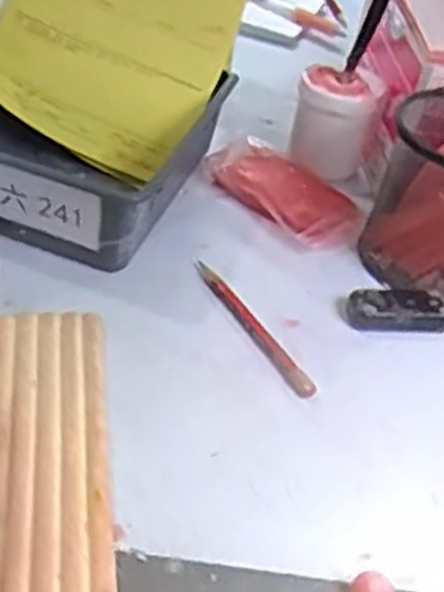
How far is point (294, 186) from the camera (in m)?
0.533
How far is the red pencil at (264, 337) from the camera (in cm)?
45.5
